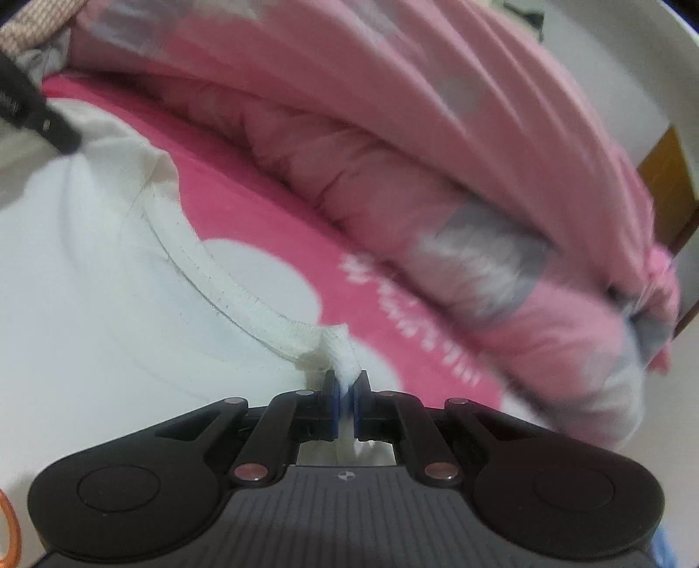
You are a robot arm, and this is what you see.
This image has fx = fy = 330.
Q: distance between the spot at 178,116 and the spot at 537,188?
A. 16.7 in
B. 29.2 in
A. 16.7 in
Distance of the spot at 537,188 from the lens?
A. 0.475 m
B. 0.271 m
B. 0.271 m
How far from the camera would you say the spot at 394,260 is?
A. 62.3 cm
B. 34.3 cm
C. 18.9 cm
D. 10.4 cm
B. 34.3 cm
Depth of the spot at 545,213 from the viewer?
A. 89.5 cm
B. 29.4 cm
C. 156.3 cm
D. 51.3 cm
B. 29.4 cm
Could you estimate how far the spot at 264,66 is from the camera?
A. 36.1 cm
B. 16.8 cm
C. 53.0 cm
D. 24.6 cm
D. 24.6 cm
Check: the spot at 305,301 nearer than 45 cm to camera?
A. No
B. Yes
B. Yes
